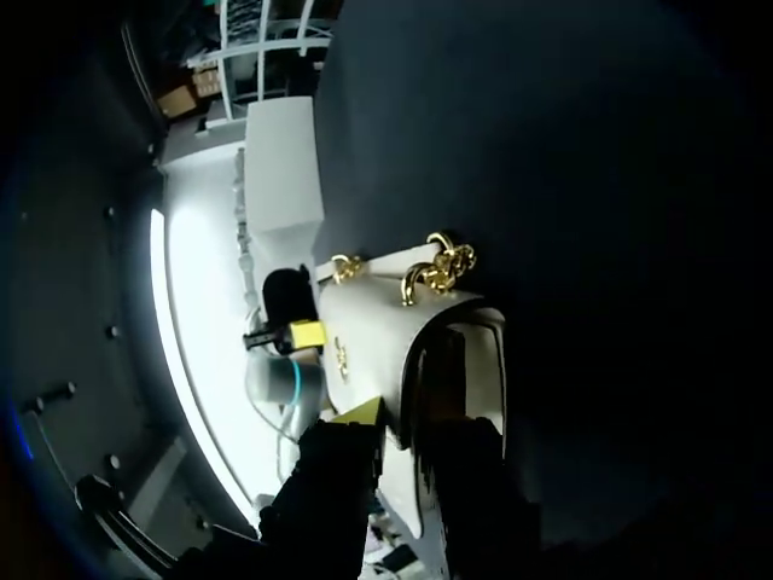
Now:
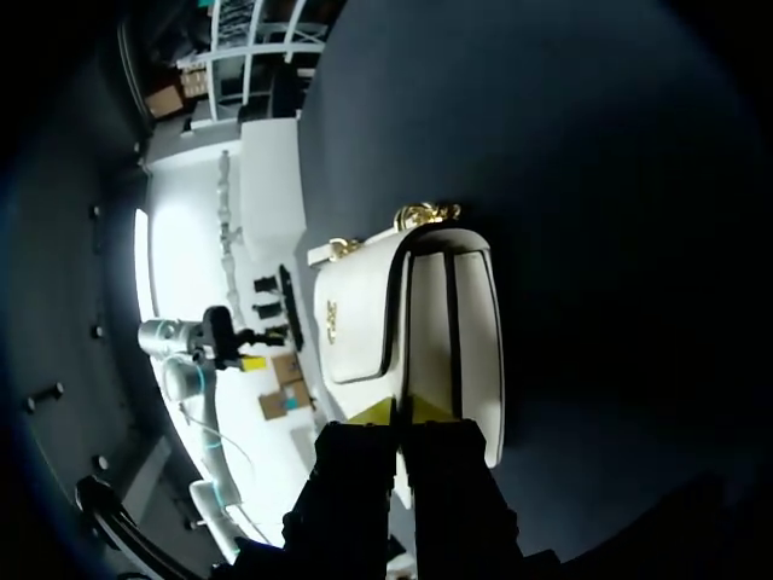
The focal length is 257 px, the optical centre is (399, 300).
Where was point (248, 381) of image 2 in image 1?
hidden
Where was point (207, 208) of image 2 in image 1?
[223, 207]
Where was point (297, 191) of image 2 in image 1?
[313, 178]
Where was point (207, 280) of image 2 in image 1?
[224, 280]
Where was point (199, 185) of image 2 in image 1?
[216, 184]
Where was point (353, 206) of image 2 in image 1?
[389, 179]
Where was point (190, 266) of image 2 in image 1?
[207, 266]
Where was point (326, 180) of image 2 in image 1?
[348, 155]
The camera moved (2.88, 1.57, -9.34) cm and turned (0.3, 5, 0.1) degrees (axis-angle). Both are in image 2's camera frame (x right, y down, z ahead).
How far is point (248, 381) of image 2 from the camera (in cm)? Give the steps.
Match in image 1: hidden, so can't triangulate
Depth by eye ~ 232.3 cm
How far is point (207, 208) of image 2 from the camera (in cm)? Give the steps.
Match in image 1: (223, 207)
Lens distortion: too large to triangulate
Depth by eye ~ 208.5 cm
